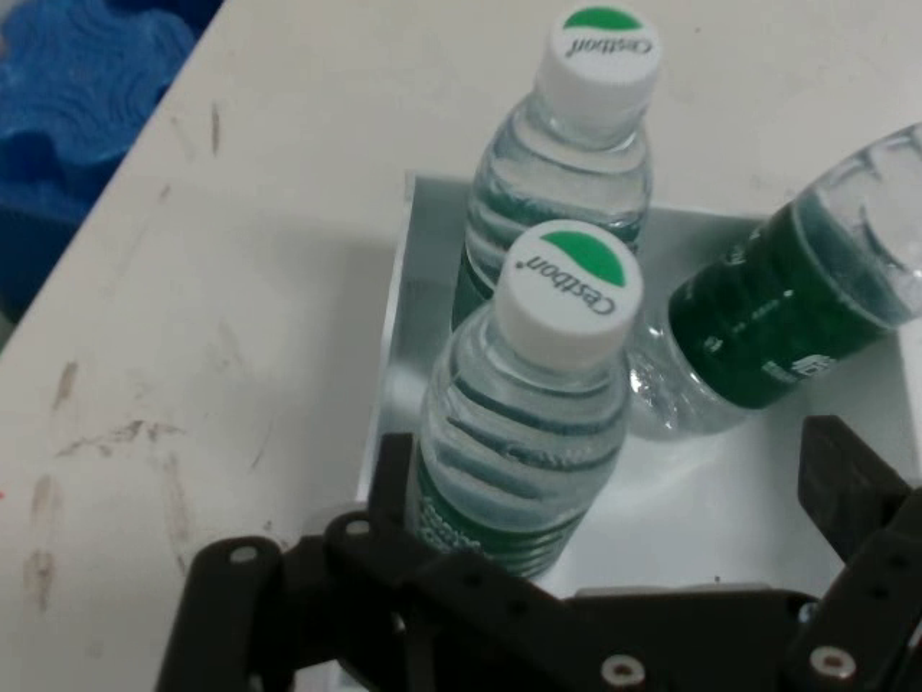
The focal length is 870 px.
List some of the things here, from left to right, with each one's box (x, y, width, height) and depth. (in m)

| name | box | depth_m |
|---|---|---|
| blue plastic object | [0, 0, 194, 319] | 0.501 |
| white rectangular tray | [359, 177, 563, 420] | 0.374 |
| clear plastic water bottle | [408, 221, 235, 354] | 0.212 |
| clear plastic water bottle | [452, 4, 209, 323] | 0.251 |
| clear plastic water bottle | [630, 125, 292, 309] | 0.299 |

